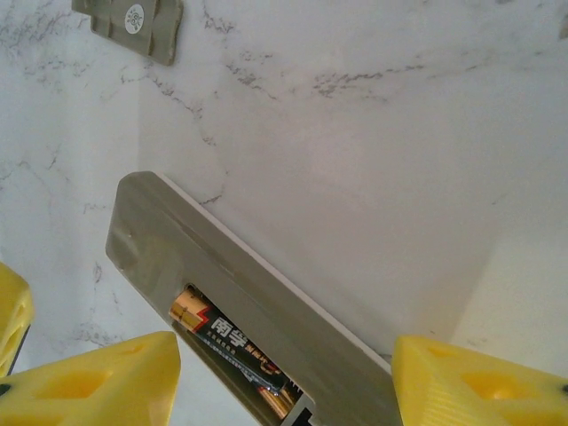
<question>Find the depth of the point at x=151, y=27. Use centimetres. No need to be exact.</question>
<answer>13 centimeters.</answer>
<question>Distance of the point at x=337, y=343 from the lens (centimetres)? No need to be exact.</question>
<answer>10 centimeters.</answer>
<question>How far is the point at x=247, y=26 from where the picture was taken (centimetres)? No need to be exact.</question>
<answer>11 centimeters.</answer>
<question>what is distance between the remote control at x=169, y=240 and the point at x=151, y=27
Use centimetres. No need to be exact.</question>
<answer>8 centimeters.</answer>
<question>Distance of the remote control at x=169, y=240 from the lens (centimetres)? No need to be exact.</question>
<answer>12 centimeters.</answer>
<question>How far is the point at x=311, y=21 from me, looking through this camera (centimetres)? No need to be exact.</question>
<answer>10 centimeters.</answer>
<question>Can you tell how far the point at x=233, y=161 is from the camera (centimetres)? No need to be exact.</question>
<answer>13 centimeters.</answer>
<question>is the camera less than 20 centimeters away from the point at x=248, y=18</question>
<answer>Yes.</answer>
